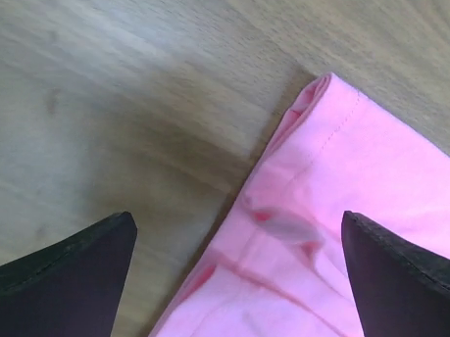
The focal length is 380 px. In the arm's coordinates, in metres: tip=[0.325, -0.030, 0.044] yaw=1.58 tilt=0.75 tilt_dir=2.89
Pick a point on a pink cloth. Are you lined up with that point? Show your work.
Pink cloth: at (260, 330)
Going straight down, the gripper lands at: (223, 201)
Error right in the picture ≈ 0.018 m
Error up in the picture ≈ -0.071 m
Picture right, in the arm's axes = (cos(yaw), sin(yaw)) = (cos(1.58), sin(1.58)) = (-0.009, 1.000)
Picture up, in the arm's axes = (-sin(yaw), cos(yaw)) = (-1.000, -0.009)
Move = error right · picture right + error up · picture up = 0.018 · (-0.009, 1.000) + (-0.071) · (-1.000, -0.009) = (0.071, 0.019) m
Goal = tip + move = (0.325, -0.030) + (0.071, 0.019) = (0.396, -0.011) m
Length of the move = √(0.071² + 0.019²) = 0.073 m
Lined up (within 0.02 m)? 0.073 ≥ 0.02, so no
